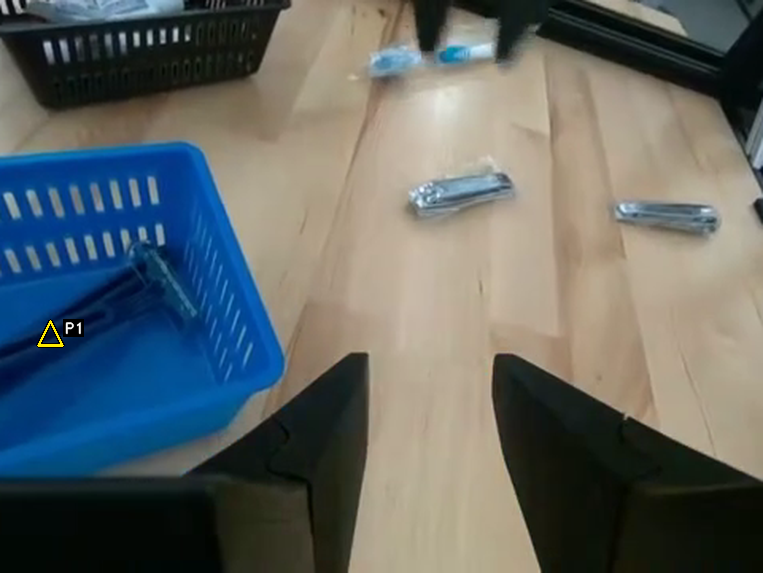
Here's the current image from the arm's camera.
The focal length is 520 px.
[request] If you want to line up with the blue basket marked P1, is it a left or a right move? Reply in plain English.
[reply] It's left for the blue basket marked P1.
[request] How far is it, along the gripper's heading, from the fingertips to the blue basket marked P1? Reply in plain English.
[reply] About 8.2 cm along the axis.
